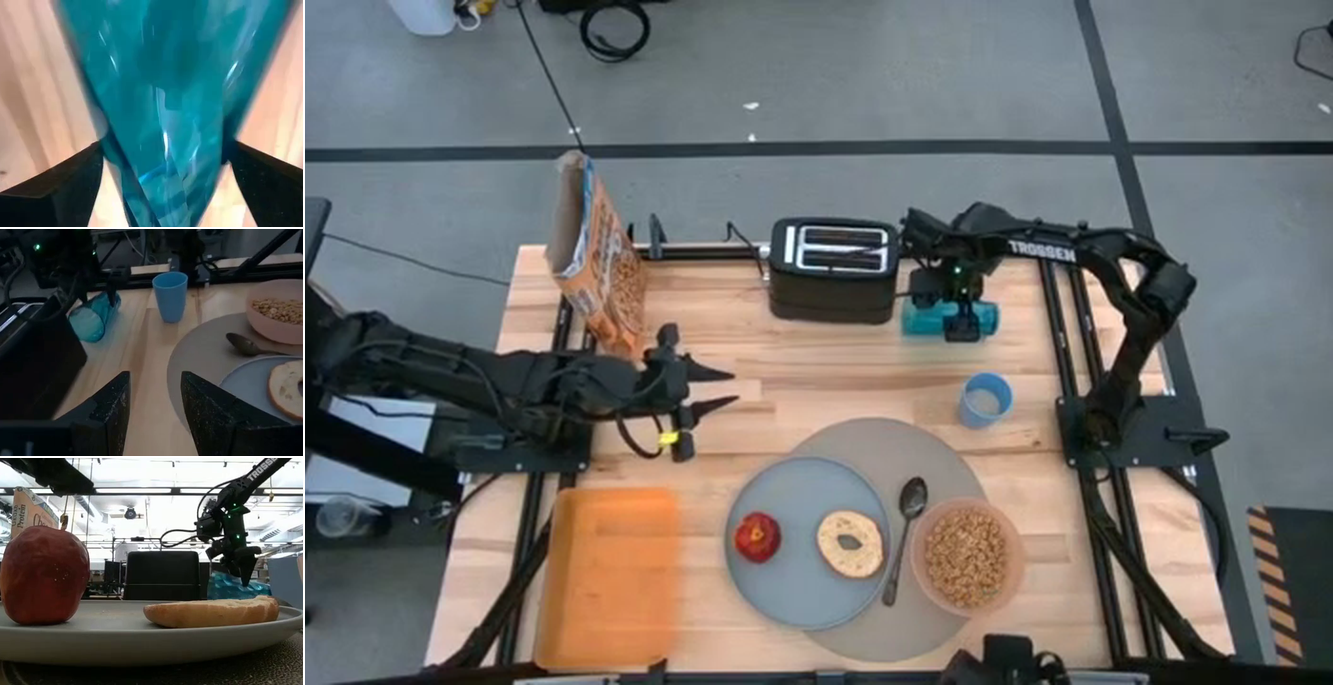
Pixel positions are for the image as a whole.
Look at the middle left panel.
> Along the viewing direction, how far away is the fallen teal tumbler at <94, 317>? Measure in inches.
roughly 18.9in
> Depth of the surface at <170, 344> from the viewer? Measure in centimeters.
roughly 46.9cm
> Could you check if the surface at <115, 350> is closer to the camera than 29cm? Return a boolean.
false
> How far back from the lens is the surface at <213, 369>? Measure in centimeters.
roughly 40.1cm
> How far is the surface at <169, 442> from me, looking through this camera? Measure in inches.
roughly 12.1in
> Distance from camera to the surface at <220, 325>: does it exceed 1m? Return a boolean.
false
